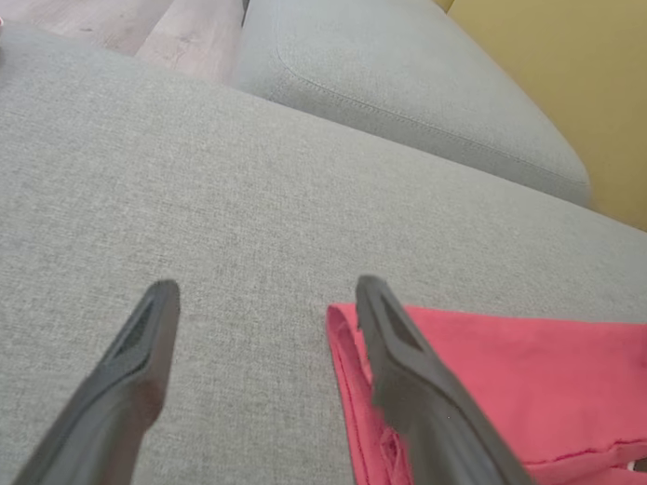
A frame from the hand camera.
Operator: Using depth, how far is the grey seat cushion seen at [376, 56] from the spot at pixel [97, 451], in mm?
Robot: 701 mm or so.
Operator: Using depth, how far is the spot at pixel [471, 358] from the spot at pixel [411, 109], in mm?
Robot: 478 mm or so.
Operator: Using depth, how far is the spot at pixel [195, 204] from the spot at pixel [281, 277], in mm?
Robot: 63 mm or so.
